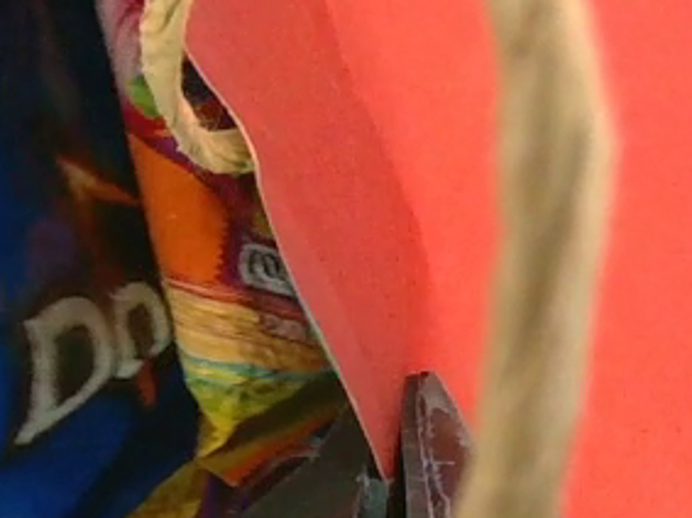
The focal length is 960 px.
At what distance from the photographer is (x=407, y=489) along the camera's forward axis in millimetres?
96

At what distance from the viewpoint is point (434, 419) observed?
0.12 meters

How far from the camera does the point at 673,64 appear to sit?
9.88 inches

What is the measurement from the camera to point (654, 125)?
25.1 centimetres

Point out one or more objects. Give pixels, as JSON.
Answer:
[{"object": "string handle", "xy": [534, 162]}]

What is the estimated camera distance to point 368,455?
0.11 m

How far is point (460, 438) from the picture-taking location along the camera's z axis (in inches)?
4.37
